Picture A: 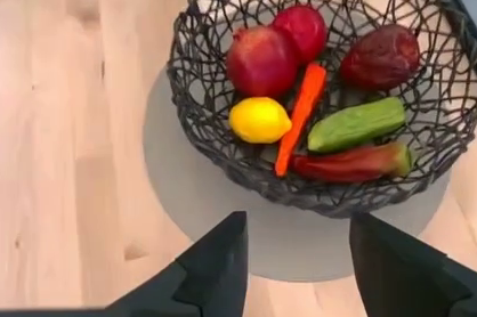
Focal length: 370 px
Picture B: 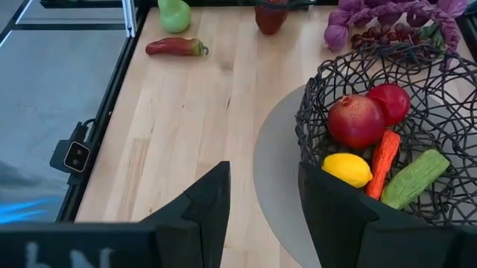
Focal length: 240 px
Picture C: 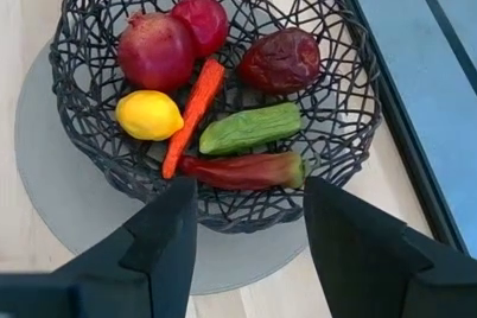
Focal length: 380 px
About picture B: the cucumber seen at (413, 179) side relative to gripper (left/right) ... Right.
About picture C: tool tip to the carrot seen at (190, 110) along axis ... 29.6 centimeters.
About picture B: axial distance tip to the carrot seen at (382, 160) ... 22.4 centimeters.
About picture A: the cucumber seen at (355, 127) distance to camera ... 40.4 centimeters.
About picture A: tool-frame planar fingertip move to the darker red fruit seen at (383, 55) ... 11.4 centimeters right; 2.6 centimeters up.
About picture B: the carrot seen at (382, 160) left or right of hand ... Right.
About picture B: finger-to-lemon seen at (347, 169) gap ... 27.4 centimeters.
